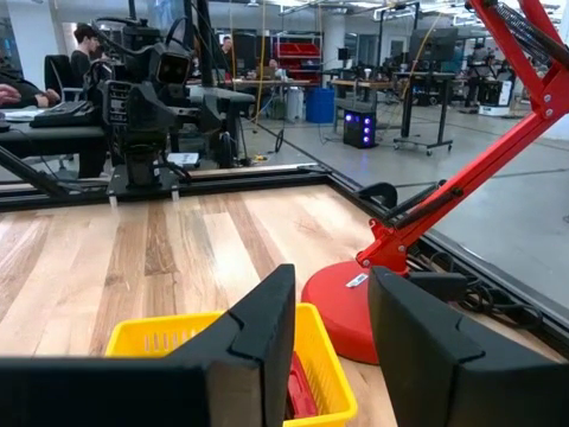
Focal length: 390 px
depth order the red block near (299, 392) vs the yellow tray near (154, 338) - farther = the yellow tray
less depth (the surface at (273, 217) vs the surface at (334, 112)) = the surface at (273, 217)
the surface at (53, 218) ↔ the yellow tray near (154, 338) distance = 45 centimeters
the surface at (53, 218) depth (from camera) = 64 centimeters
the surface at (357, 36) distance from viewpoint = 496 centimeters
measured depth of the surface at (23, 59) = 439 centimeters
distance between the surface at (273, 217) and the red block near (299, 392) = 41 centimeters
